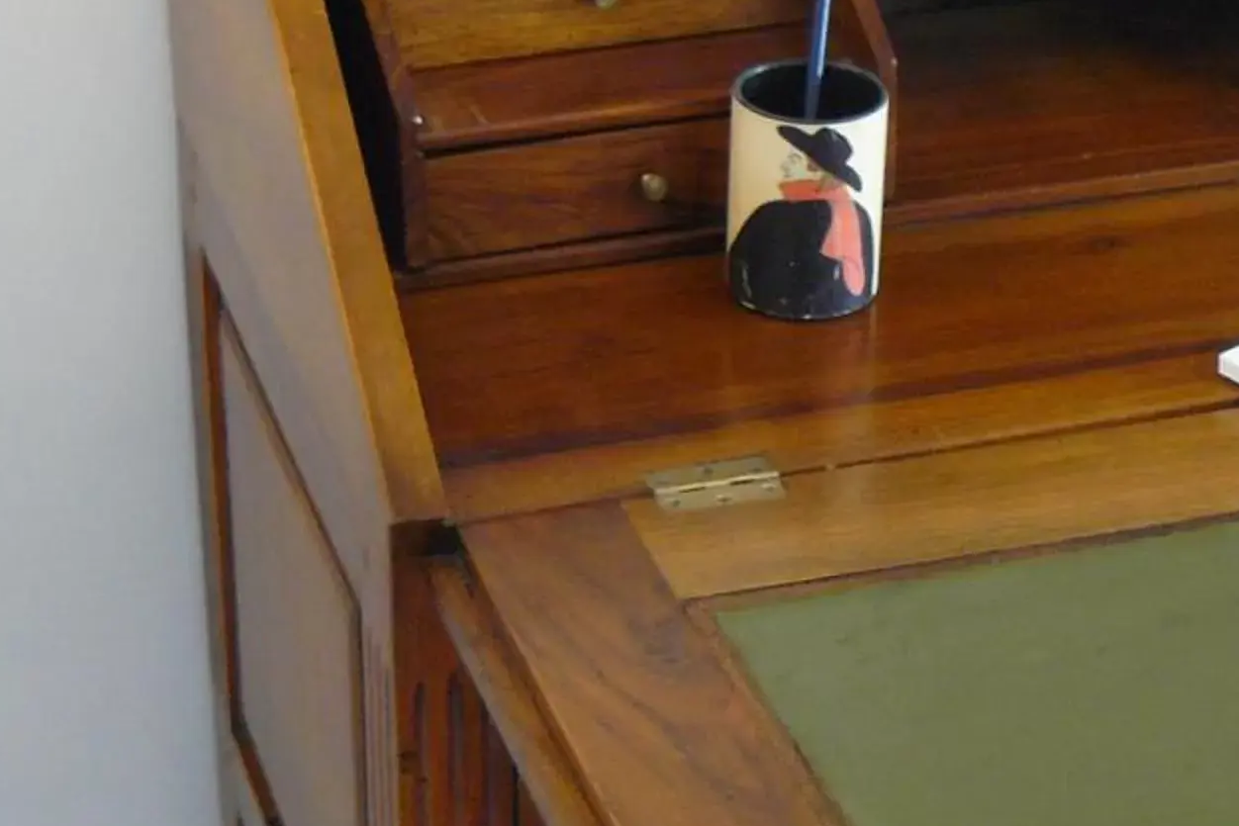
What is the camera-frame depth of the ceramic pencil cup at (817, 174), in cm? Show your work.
Edges: (803, 63), (793, 322)
Actual size parallel to the image plane ≈ 12.4 cm
Size in pixels = √((803 − 793)² + (322 − 63)²) = 259 px
Focal length ≈ 2920 px
Depth = focal length × actual size / size in pixels = 2920 × 12.4 / 259 = 139.8 cm
